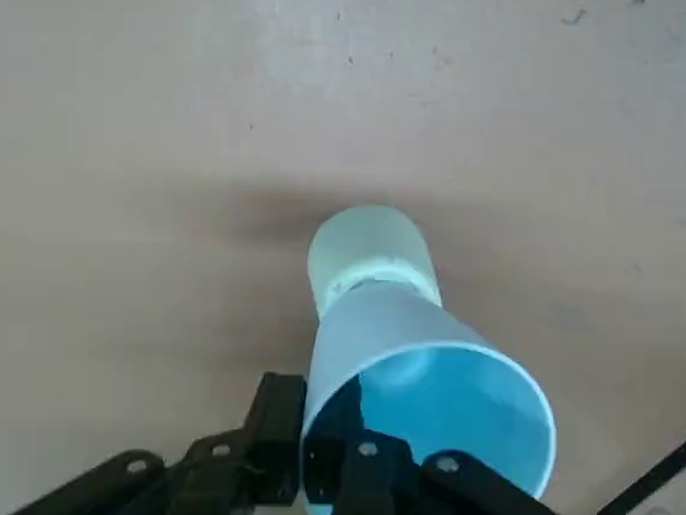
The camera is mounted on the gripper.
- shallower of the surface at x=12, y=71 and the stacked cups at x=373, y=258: The stacked cups at x=373, y=258
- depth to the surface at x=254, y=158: 270 mm
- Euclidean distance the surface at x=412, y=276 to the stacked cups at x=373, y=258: 19 mm
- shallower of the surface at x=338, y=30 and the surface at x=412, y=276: The surface at x=412, y=276
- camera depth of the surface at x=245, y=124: 264 mm
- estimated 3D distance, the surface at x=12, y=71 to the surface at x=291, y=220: 173 mm
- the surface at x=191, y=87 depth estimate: 257 mm
